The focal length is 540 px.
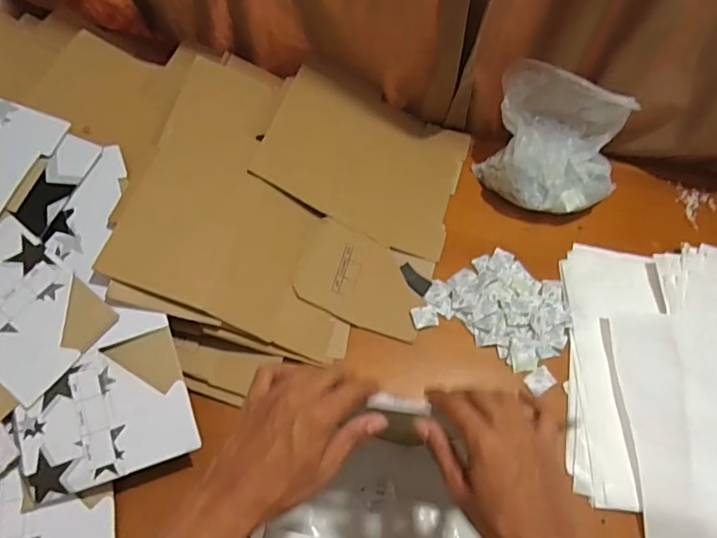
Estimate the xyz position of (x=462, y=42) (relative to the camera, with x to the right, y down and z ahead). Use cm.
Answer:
(14.3, -31.4, 74.3)

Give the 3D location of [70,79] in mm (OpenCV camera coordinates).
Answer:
(-428, -282, 799)

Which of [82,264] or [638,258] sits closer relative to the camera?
[82,264]

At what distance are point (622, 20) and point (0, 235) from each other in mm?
860

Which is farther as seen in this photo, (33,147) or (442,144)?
(442,144)

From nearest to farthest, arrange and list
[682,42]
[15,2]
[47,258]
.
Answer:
[47,258], [682,42], [15,2]

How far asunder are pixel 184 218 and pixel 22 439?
0.312 m

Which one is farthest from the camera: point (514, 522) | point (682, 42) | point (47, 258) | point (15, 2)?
point (15, 2)

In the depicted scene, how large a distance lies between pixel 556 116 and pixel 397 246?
32.8cm

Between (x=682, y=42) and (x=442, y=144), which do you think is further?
(x=442, y=144)

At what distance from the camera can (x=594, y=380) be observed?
2.356 ft

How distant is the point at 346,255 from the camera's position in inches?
30.70

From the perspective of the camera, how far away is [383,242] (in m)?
0.814

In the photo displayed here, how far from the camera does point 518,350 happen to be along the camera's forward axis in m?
0.735

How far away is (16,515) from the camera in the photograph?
592 millimetres

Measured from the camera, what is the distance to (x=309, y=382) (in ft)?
1.373

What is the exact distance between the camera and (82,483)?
23.27 inches

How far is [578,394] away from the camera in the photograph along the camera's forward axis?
0.713 m

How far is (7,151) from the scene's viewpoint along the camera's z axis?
2.310 ft

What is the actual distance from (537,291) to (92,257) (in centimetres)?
60.9

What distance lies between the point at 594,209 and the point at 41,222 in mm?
811

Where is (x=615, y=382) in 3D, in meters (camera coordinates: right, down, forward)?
(0.342, 0.151, 0.714)

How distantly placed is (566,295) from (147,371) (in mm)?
581
